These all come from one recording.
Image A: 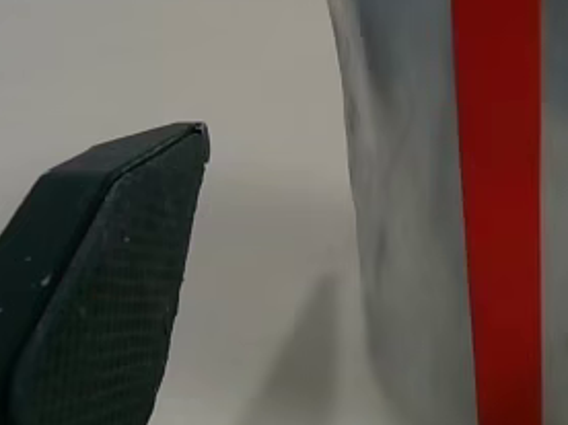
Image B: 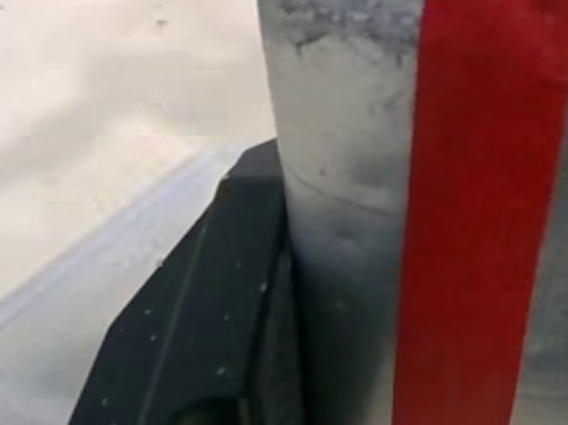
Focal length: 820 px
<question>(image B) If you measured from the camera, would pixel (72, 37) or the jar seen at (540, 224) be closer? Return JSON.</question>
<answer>{"answer": "jar seen at (540, 224)"}</answer>
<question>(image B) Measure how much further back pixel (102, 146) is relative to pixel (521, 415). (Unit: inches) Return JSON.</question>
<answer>{"answer_in": 10.3}</answer>
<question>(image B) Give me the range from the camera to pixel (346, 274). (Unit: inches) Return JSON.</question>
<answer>{"answer_in": 2.6}</answer>
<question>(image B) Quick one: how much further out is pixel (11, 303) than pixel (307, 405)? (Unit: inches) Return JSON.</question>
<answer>{"answer_in": 6.8}</answer>
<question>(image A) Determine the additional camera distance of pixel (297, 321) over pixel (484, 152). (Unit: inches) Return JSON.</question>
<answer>{"answer_in": 2.2}</answer>
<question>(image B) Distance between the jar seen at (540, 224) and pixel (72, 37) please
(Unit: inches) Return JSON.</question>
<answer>{"answer_in": 14.6}</answer>
